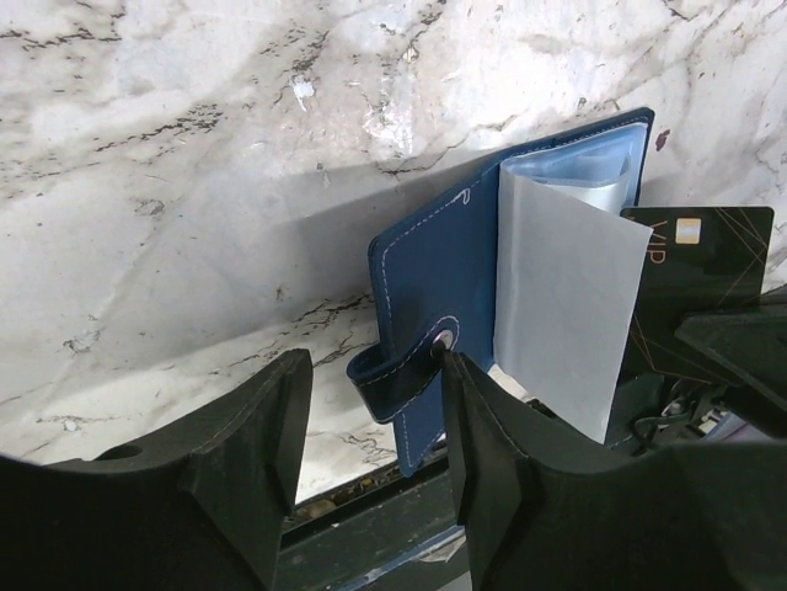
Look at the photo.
In the photo, does the navy-blue bifold card holder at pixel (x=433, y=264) appear to the left of the hand? Yes or no? Answer: No
how far forward along the gripper's axis is the navy-blue bifold card holder relative to the finger tips Answer: Around 3.2 cm
fingertips to the dark card, forward component along the tool axis only? Answer: Around 6.0 cm
Which direction, left or right, aligns the end effector with the dark card? Answer: Right
